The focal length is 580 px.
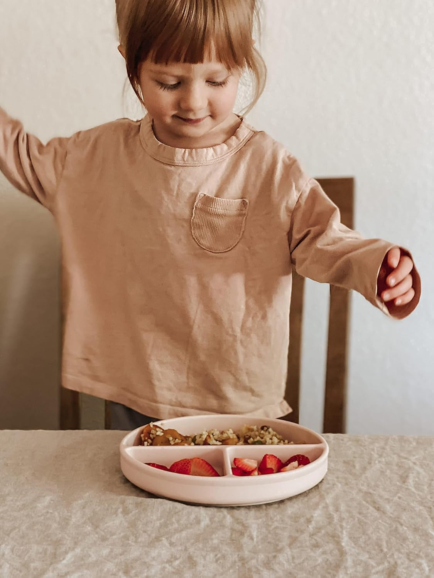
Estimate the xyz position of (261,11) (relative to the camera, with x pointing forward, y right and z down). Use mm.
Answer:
(926, 71, -445)

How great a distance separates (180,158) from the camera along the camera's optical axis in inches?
33.4

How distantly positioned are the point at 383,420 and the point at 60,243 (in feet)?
2.24

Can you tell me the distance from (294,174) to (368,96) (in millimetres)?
263

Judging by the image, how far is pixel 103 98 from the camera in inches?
39.0

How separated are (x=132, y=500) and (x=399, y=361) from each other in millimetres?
674

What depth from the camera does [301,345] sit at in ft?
3.25

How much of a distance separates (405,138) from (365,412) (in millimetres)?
507

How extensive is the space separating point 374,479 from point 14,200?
30.8 inches

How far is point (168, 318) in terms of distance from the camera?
895mm

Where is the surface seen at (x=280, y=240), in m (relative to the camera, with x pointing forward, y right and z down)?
(0.85, 0.09, -0.07)

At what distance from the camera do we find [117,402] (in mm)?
939

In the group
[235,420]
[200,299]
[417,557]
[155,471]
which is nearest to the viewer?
[417,557]

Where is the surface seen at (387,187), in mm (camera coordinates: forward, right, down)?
(1016, 300, -178)

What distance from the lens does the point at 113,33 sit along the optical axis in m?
0.96

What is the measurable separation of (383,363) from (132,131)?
610 millimetres

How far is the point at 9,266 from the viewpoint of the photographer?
1075mm

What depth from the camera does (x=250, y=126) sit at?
0.88 meters

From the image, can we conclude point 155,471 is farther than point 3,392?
No

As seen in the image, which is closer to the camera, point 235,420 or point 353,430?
point 235,420

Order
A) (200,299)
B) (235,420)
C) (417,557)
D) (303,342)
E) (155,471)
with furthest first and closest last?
(303,342) → (200,299) → (235,420) → (155,471) → (417,557)

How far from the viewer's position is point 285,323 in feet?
2.98

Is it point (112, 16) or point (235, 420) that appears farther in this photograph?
point (112, 16)
